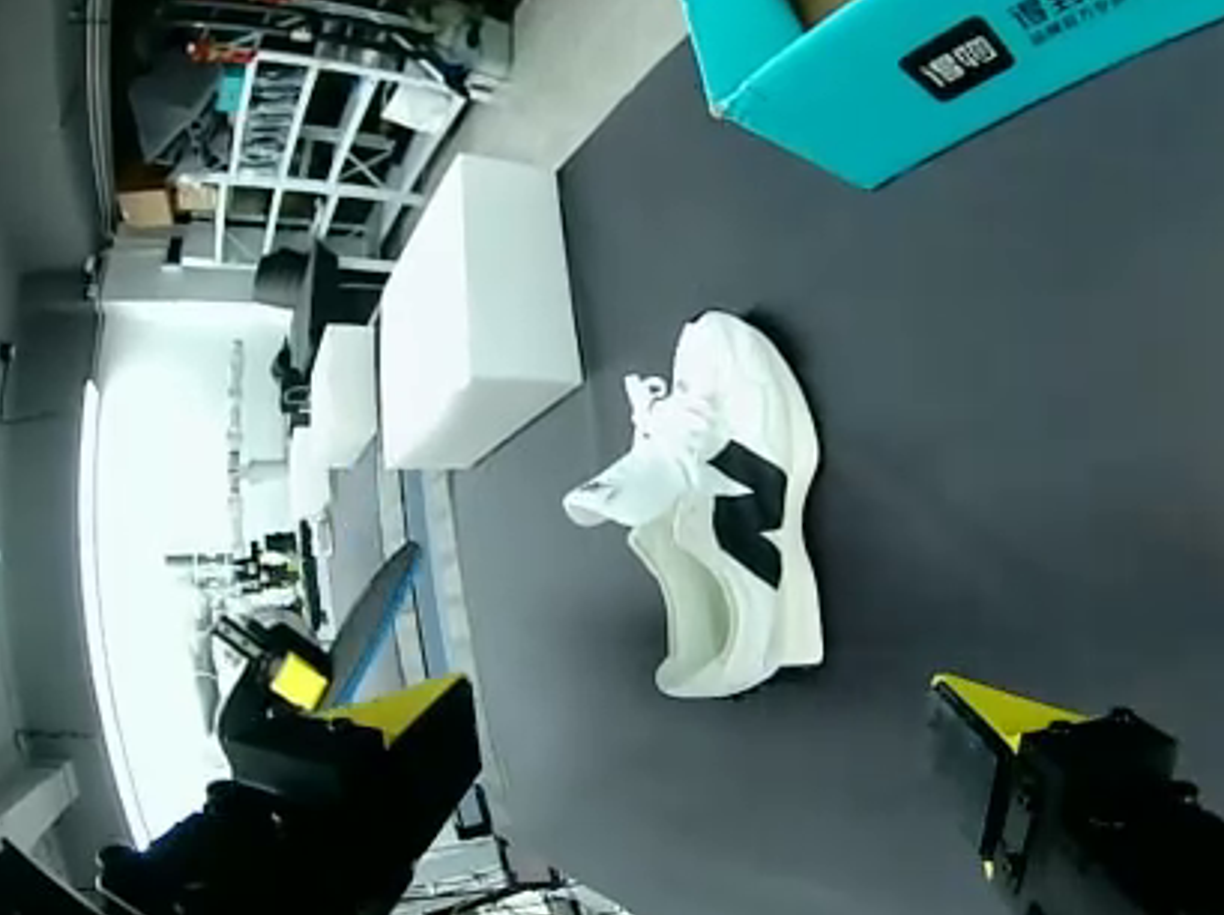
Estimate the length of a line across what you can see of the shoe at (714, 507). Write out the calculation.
Actual span ~ 24.9 cm
Edges: (645, 377), (799, 665)
Span in pixels = sqrt((799 - 645)**2 + (665 - 377)**2) = 327 px
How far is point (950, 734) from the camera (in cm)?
9.4
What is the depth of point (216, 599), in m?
1.304
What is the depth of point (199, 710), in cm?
111.5
